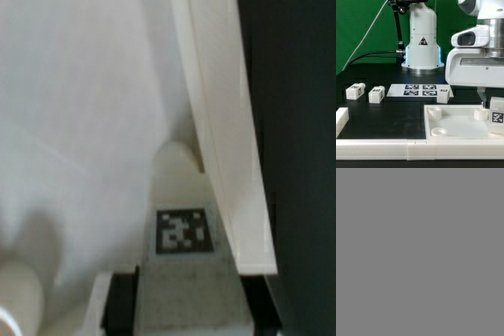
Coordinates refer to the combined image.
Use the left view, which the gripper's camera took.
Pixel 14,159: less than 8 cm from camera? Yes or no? no
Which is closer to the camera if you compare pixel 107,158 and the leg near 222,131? the leg near 222,131
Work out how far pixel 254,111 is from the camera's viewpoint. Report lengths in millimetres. 147 mm
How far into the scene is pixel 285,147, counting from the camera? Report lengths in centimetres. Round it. 15 cm
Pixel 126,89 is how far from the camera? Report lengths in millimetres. 139 mm
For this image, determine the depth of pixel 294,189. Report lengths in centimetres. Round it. 16 cm
